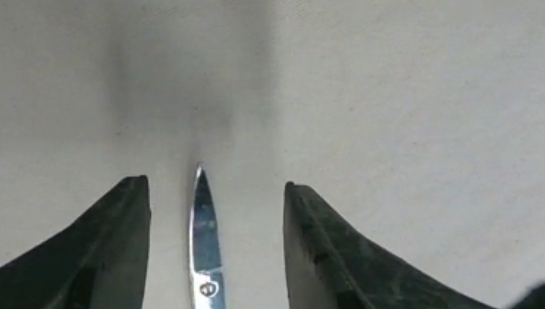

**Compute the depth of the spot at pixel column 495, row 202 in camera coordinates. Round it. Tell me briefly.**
20 centimeters, roughly.

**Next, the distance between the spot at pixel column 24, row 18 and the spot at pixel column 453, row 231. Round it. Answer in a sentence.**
My estimate is 14 centimeters.

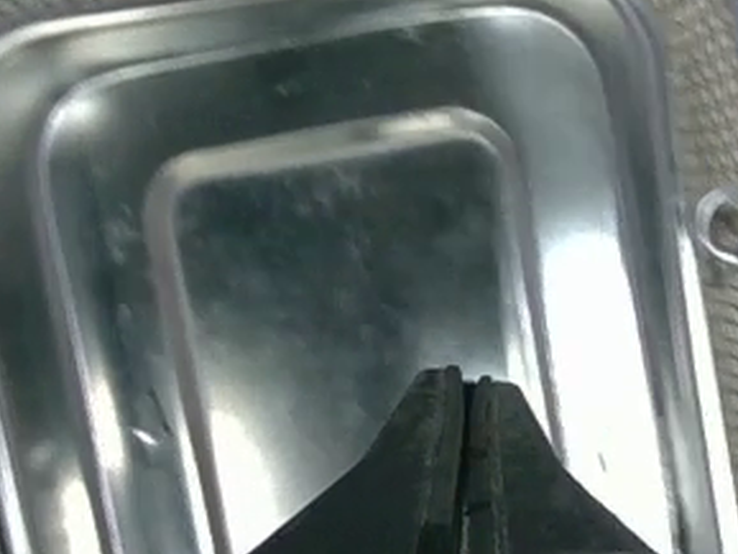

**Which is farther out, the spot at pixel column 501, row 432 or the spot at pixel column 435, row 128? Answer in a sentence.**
The spot at pixel column 435, row 128 is the more distant one.

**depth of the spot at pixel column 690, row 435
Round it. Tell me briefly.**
Somewhere near 28 centimeters.

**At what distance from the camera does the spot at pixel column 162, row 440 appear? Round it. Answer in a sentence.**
It's roughly 29 centimeters from the lens.

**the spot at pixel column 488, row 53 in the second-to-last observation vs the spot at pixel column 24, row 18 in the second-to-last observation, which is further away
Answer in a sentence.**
I'd go with the spot at pixel column 488, row 53 in the second-to-last observation.

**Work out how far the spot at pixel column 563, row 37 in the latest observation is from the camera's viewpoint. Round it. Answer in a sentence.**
The spot at pixel column 563, row 37 in the latest observation sits about 28 centimeters away.

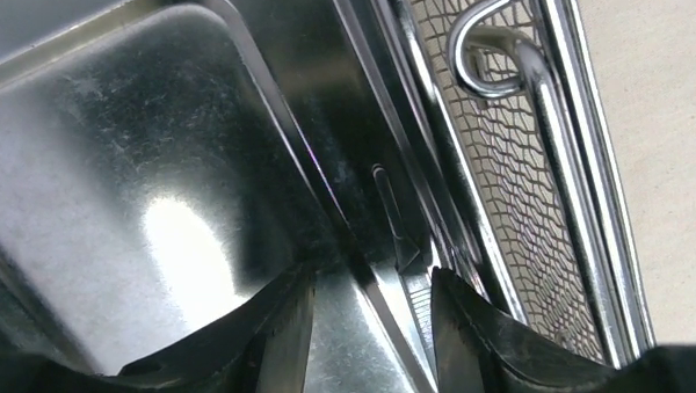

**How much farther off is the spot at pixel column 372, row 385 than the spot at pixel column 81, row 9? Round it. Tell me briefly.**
Roughly 5 centimeters farther from the camera.

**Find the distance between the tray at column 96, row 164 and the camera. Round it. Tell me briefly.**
About 14 centimeters from the camera.

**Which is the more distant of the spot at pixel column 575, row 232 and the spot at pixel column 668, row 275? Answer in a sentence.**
I think the spot at pixel column 668, row 275.

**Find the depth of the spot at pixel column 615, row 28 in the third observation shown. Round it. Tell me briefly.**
15 centimeters.

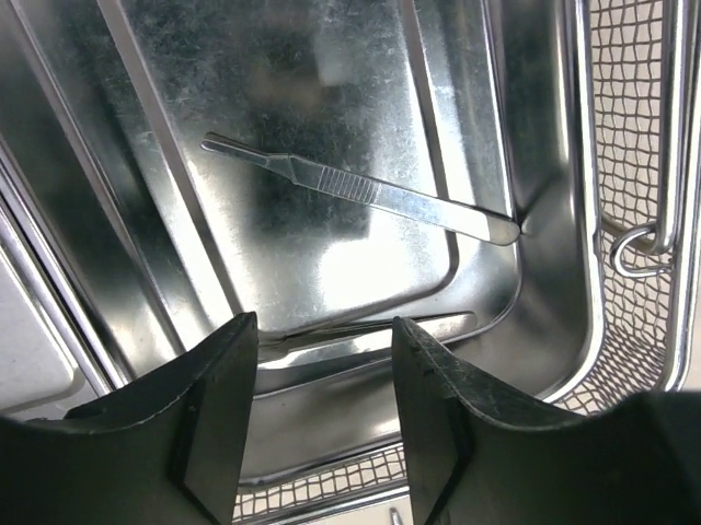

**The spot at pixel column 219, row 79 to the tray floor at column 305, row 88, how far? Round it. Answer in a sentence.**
My estimate is 3 centimeters.

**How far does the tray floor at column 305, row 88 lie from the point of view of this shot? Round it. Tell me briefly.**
Around 16 centimeters.

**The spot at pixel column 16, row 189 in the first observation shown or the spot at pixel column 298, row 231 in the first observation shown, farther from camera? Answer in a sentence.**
The spot at pixel column 16, row 189 in the first observation shown is the farther one.

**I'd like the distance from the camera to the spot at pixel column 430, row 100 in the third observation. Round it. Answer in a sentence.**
I'd estimate 14 centimeters.

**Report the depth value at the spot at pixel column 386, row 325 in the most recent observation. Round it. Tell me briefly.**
About 20 centimeters.

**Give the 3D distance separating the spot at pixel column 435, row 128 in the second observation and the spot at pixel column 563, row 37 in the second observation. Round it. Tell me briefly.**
Close to 4 centimeters.

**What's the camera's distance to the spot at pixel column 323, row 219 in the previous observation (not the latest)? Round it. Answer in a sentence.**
Its depth is about 15 centimeters.

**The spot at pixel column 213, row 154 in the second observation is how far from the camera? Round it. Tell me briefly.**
Looks like 28 centimeters.

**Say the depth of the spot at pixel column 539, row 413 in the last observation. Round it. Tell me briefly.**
7 centimeters or so.

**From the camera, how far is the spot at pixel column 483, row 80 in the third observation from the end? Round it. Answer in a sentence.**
It's roughly 28 centimeters from the lens.

